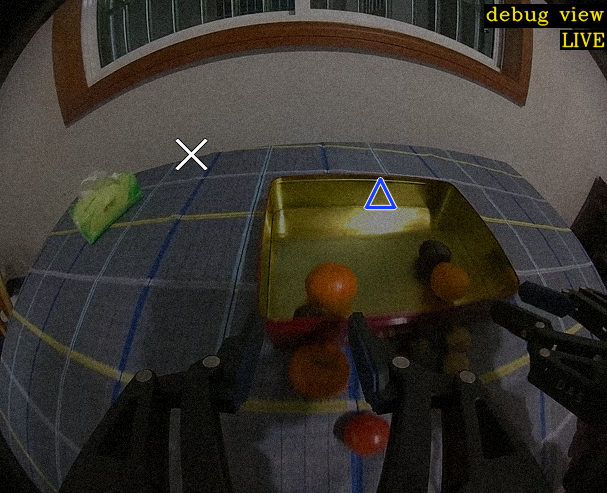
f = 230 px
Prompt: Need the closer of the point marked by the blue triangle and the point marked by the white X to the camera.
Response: point marked by the blue triangle

